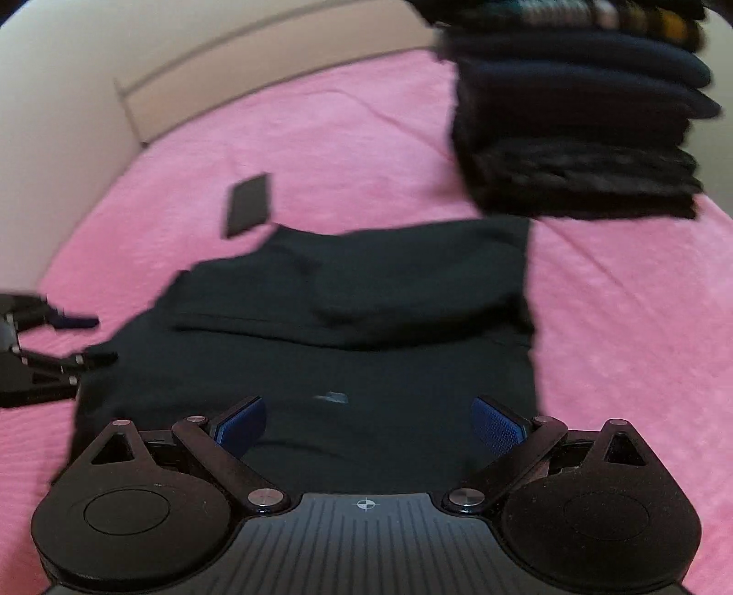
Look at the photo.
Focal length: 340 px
Quick check: how far is the surface at (500, 117) from the surface at (546, 333)? Tell me briefly.
Answer:
Roughly 22.9 cm in a straight line.
How far from the camera would you say the surface at (500, 117) is? Tell me briefly.
Answer:
Depth: 29.4 cm.
Determine whether the surface at (149, 139) or the surface at (650, 289) is closer to the camera. Tell me briefly.
Answer:
the surface at (650, 289)
Tell me the distance from the camera to the surface at (549, 369). Answer in a sentence.
Answer:
I'd estimate 22.5 cm.
